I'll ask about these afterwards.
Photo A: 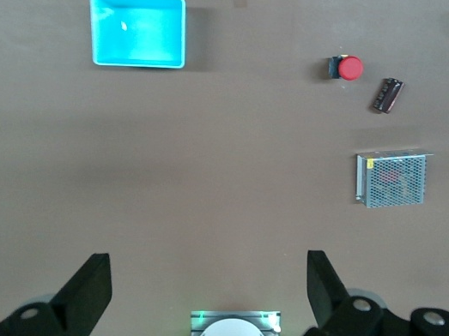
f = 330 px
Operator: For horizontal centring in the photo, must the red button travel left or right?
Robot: left
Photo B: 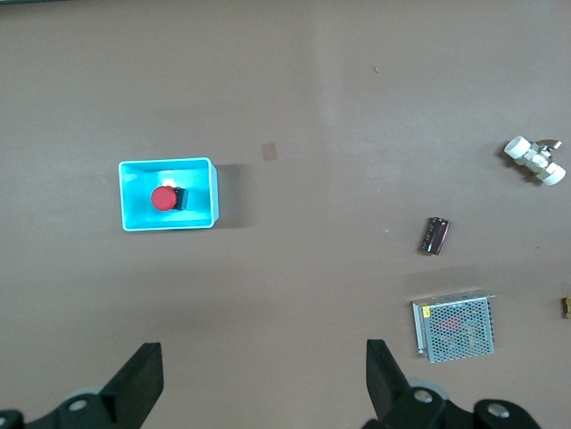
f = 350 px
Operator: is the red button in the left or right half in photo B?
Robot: left
